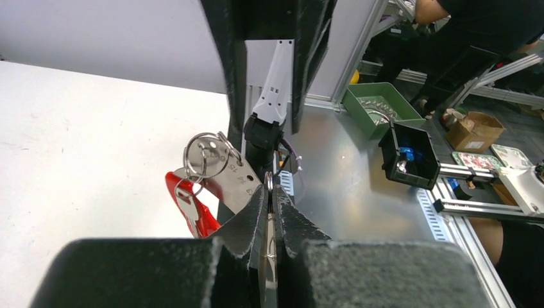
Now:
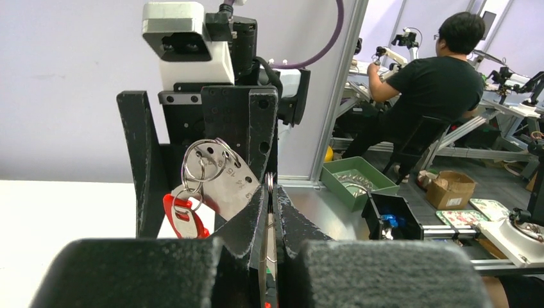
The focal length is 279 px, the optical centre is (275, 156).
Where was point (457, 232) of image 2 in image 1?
[473, 174]
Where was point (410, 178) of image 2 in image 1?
[435, 114]
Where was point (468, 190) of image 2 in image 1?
[493, 135]
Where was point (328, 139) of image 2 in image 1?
[358, 61]
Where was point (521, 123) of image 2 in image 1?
out of view
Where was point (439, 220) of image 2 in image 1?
[453, 161]
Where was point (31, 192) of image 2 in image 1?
[47, 81]
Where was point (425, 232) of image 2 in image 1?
[441, 170]
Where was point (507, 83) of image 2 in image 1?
out of view
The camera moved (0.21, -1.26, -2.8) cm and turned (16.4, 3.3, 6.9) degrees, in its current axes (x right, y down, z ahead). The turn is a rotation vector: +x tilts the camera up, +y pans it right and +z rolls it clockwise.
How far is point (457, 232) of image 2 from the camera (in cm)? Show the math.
Same point in image 1: (473, 174)
Lens distortion: small
With the camera's turn undone = (473, 174) rotated by (-16.4, -3.3, -6.9) degrees = (464, 231)
Parallax in x = 464 - 457 = 7 px, too small to triangulate
Estimated depth ≈ 82.0 cm
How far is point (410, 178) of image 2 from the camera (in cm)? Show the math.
Same point in image 1: (435, 114)
Lens distortion: small
With the camera's turn undone = (435, 114) rotated by (-16.4, -3.3, -6.9) degrees = (412, 177)
Parallax in x = 412 - 410 = 2 px, too small to triangulate
Estimated depth ≈ 277.2 cm
